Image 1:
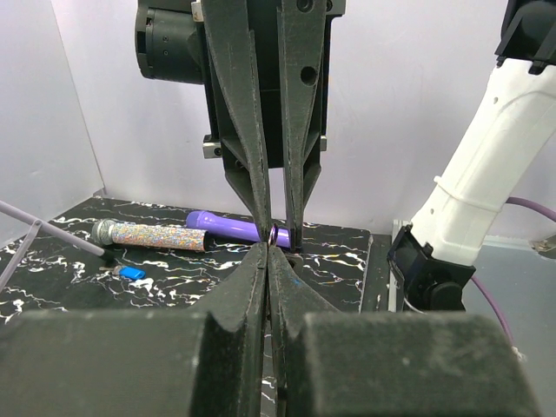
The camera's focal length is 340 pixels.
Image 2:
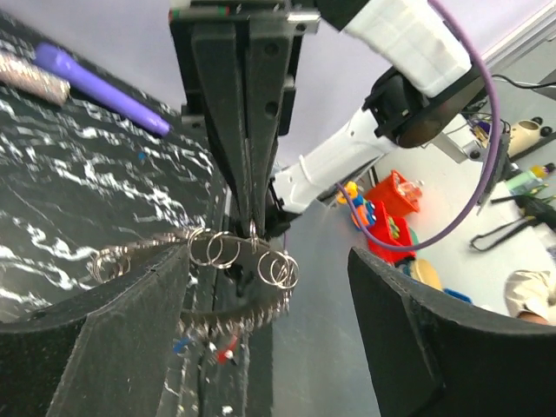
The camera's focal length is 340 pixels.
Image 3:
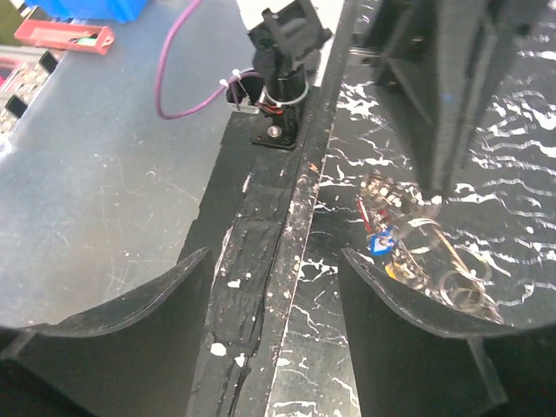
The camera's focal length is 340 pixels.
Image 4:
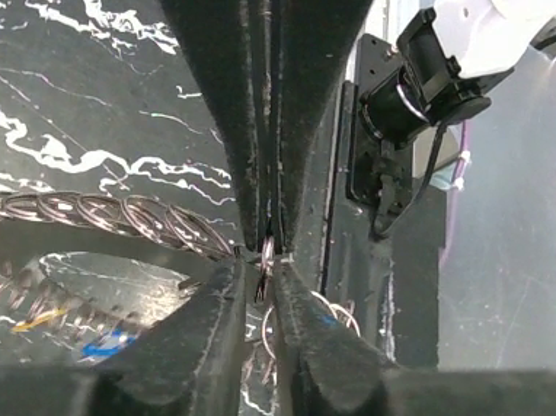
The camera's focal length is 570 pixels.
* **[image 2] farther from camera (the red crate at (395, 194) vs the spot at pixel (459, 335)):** red crate at (395, 194)
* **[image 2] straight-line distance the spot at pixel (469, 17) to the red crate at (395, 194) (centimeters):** 209.9
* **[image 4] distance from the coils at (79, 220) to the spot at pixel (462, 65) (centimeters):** 30.3
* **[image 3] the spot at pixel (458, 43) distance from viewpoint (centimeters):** 14.9
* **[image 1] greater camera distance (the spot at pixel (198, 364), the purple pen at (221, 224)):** purple pen at (221, 224)
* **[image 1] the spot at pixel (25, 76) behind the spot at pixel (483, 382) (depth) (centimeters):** 65.9
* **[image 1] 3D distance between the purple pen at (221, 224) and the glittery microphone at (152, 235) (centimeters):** 13.2
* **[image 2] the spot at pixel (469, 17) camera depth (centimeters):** 64.3
